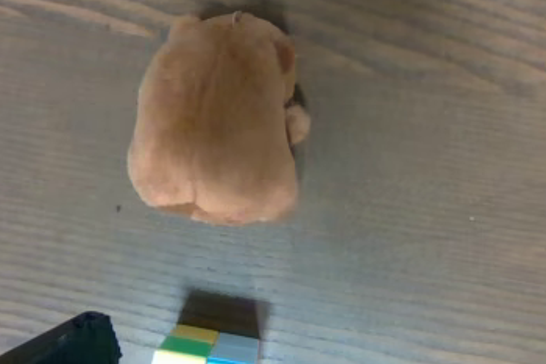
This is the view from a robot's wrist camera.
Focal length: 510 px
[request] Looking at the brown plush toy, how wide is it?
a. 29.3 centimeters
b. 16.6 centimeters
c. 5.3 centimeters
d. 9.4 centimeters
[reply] d
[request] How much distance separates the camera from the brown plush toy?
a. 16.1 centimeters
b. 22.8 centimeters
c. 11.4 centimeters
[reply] b
